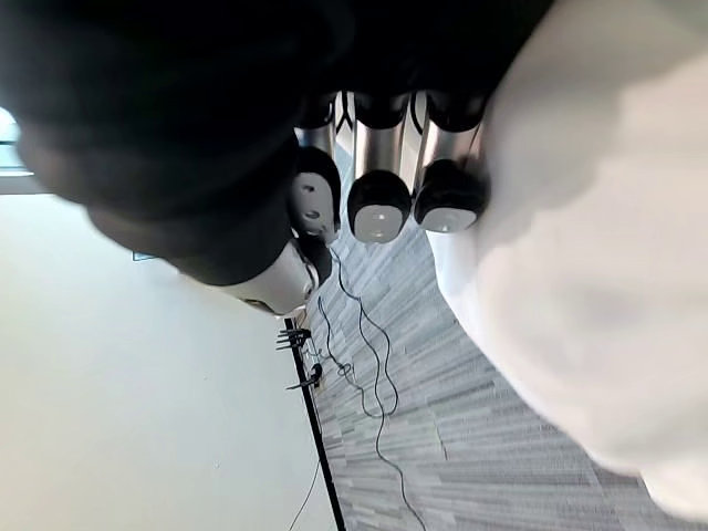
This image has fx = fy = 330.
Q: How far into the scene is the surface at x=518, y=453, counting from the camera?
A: Somewhere near 71.2 cm.
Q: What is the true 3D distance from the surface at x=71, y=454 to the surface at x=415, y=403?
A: I'd say 141.1 cm.
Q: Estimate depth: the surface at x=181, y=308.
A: Its depth is about 177.2 cm.
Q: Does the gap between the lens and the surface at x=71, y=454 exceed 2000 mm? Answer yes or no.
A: No
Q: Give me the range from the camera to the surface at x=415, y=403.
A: The camera is 100.6 cm from the surface at x=415, y=403.
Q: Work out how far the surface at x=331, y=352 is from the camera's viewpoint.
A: Depth: 160.5 cm.
